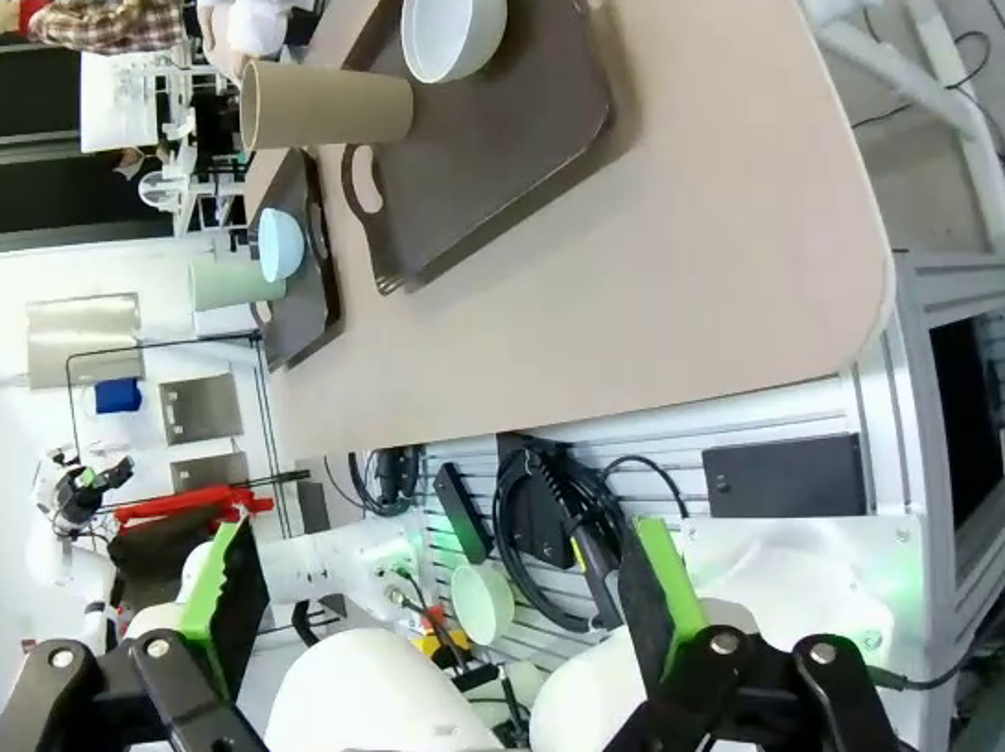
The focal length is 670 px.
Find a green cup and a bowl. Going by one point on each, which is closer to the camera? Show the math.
Green cup: at (231, 282), depth: about 106.3 cm
Bowl: at (281, 236), depth: about 95.3 cm
Depths: 95.3 < 106.3
Closer: bowl
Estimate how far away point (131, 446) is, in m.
4.293
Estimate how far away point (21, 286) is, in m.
4.081
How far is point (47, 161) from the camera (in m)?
4.231
